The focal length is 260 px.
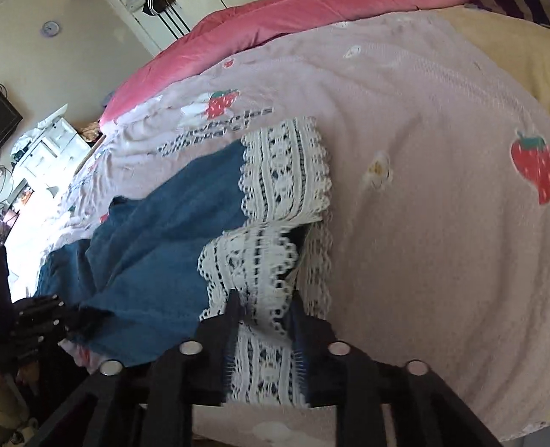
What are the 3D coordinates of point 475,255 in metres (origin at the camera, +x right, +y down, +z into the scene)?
(0.117, 0.017, 0.118)

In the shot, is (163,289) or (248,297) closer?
(248,297)

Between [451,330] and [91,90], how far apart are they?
3073mm

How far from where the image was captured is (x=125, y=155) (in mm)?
567

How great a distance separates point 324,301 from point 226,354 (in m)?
0.083

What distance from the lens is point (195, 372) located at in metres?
0.066

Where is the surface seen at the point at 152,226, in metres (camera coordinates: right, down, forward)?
(-0.124, 0.002, 0.246)

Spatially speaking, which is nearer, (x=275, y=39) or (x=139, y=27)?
(x=275, y=39)

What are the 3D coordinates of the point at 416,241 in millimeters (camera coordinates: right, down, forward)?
(85, 10, 141)

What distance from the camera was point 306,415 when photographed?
0.421 ft

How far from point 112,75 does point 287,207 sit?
3234 mm

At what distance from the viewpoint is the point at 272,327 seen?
0.379ft

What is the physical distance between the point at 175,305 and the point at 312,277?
0.358 ft

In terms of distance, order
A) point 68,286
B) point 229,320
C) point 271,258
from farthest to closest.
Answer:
point 68,286 > point 271,258 > point 229,320

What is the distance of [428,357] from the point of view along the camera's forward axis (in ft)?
0.353

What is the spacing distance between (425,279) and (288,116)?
24.8 cm

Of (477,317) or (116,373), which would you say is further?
(477,317)

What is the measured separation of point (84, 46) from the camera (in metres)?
1.812

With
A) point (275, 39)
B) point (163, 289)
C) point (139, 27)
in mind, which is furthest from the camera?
point (139, 27)

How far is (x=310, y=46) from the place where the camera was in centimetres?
42.8

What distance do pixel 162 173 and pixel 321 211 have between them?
1.000ft

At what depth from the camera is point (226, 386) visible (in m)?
0.065

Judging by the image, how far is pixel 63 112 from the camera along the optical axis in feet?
4.486
